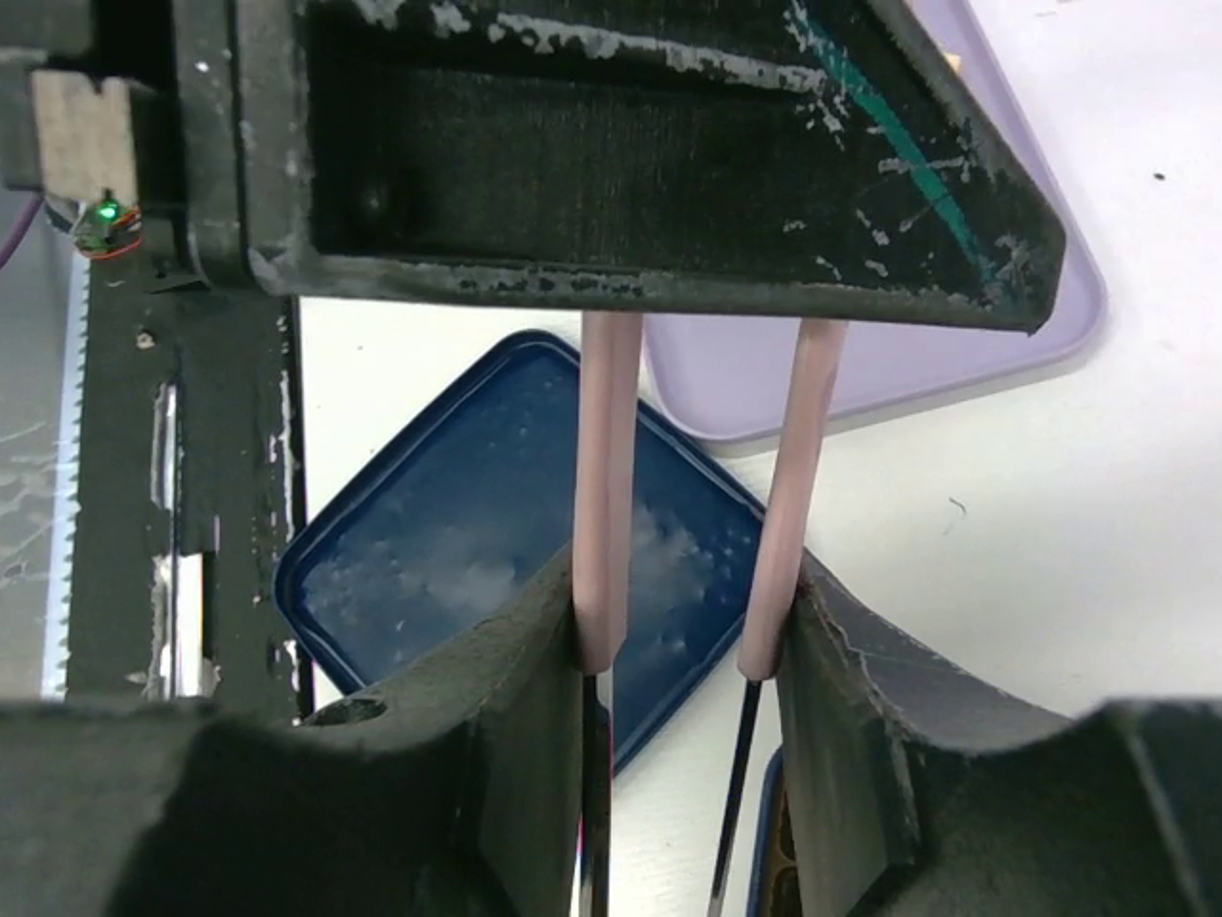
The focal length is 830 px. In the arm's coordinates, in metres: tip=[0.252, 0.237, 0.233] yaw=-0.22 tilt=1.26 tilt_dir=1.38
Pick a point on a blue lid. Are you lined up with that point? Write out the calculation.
Blue lid: pixel (445, 524)
Where the gripper would land if lowered straight down: (684, 554)
Gap right in the picture ≈ -0.138 m
Gap up in the picture ≈ 0.076 m
Picture right, in the arm's axes = (cos(yaw), sin(yaw)) = (cos(-0.22), sin(-0.22)) = (0.976, -0.218)
Picture up, in the arm's axes = (-sin(yaw), cos(yaw)) = (0.218, 0.976)
Move = gap right × picture right + gap up × picture up = -0.138 × (0.976, -0.218) + 0.076 × (0.218, 0.976) = (-0.118, 0.104) m
Goal = tip + move = (0.252, 0.237) + (-0.118, 0.104) = (0.134, 0.341) m
Distance to move = √((-0.118)² + 0.104²) = 0.157 m
Lined up (within 0.02 m)? 0.157 ≥ 0.02, so no
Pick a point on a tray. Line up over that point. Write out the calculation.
Tray: pixel (716, 354)
Where the gripper would land if lowered straight down: (684, 554)
Gap right in the picture ≈ -0.007 m, ignoring height (the point only appears right of the landing spot because of the viewpoint)
Gap up in the picture ≈ 0.158 m
Picture right, in the arm's axes = (cos(yaw), sin(yaw)) = (cos(-0.22), sin(-0.22)) = (0.976, -0.218)
Picture up, in the arm's axes = (-sin(yaw), cos(yaw)) = (0.218, 0.976)
Move = gap right × picture right + gap up × picture up = -0.007 × (0.976, -0.218) + 0.158 × (0.218, 0.976) = (0.028, 0.156) m
Goal = tip + move = (0.252, 0.237) + (0.028, 0.156) = (0.280, 0.393) m
Distance to move = √(0.028² + 0.156²) = 0.158 m
Lined up before the move (within 0.02 m)? 0.158 ≥ 0.02, so no
